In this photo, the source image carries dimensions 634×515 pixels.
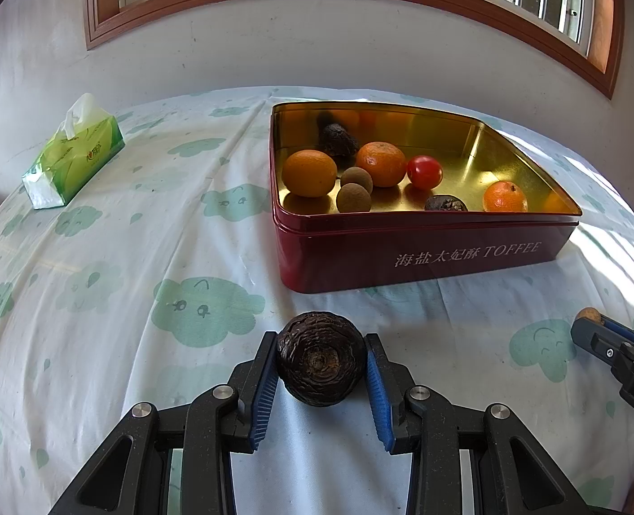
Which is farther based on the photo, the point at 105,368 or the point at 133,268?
the point at 133,268

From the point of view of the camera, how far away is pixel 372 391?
93 millimetres

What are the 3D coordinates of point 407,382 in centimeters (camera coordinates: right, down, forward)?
(3.0, 4.2, 8.3)

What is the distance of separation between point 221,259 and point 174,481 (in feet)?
0.42

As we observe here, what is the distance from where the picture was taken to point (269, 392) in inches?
3.62

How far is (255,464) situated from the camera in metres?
0.09

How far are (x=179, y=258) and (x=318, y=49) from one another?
1.868ft

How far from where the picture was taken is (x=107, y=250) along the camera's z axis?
0.17 metres

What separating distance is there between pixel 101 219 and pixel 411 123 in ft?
1.04

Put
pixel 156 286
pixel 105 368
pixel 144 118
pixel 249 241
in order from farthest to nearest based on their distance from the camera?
pixel 144 118
pixel 249 241
pixel 156 286
pixel 105 368

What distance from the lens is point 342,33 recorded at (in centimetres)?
45.2

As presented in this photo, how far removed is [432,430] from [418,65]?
67.3 centimetres

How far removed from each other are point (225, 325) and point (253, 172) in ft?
0.49

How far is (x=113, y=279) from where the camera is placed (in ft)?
0.49

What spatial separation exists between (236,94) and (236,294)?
42.6cm

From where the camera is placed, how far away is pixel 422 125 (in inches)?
10.02

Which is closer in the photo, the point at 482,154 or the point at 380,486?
the point at 380,486

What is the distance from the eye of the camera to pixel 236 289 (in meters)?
0.15

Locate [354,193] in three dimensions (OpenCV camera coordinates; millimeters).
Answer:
(25, -41, 175)

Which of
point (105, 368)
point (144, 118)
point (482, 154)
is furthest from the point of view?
point (144, 118)

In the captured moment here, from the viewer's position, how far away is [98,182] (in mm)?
236

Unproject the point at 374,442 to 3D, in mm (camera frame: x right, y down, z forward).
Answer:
(24, 78, 96)

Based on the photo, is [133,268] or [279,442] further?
[133,268]
